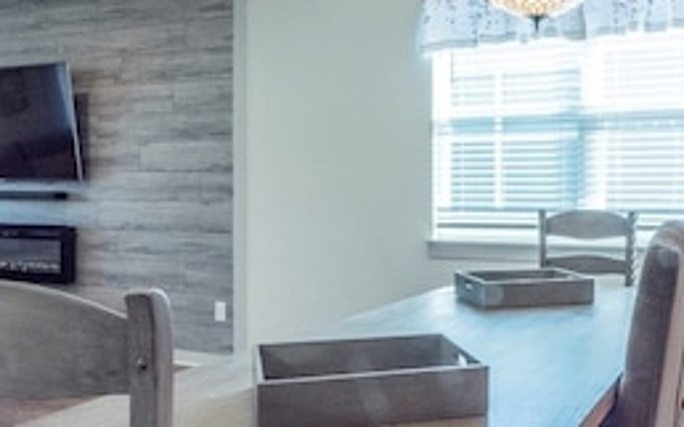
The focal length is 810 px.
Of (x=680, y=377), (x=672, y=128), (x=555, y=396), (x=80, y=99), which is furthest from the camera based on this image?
(x=80, y=99)

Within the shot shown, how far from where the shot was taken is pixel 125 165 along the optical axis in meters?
5.38

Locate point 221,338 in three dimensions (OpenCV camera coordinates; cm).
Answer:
(-70, 76, 498)

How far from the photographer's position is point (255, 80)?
15.7 feet

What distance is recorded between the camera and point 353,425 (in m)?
1.28

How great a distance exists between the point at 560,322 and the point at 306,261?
8.44ft

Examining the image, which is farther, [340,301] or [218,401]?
[340,301]

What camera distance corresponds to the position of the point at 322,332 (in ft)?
6.48

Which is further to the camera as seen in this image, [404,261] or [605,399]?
[404,261]

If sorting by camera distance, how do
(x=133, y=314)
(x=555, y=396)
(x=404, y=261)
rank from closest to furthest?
(x=133, y=314), (x=555, y=396), (x=404, y=261)

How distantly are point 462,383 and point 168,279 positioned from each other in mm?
4118

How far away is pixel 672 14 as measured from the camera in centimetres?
353

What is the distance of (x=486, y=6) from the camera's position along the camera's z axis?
3962mm

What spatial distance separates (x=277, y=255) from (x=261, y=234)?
0.16 metres

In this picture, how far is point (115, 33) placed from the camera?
5.41 metres

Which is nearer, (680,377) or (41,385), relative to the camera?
(41,385)

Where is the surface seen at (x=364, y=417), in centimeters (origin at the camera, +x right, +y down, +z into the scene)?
(4, 32, 128)

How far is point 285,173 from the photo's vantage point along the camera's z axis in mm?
4687

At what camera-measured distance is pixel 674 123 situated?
3627mm

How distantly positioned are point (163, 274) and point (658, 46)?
3.25 metres

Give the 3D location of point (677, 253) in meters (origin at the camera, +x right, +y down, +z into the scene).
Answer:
(0.61, 0.07, 1.40)

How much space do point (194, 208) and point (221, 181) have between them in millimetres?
262

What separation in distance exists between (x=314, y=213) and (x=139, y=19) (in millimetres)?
1786
